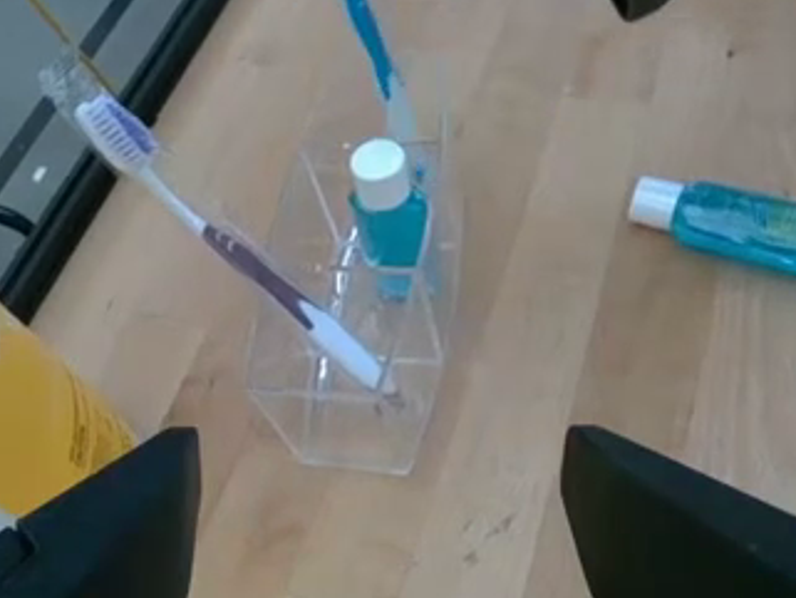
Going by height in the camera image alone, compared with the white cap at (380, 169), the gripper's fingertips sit lower.
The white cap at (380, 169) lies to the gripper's right.
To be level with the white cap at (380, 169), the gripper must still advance 23 centimeters.
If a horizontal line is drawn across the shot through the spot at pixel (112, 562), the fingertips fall above it.
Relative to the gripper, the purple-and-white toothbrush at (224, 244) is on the left.
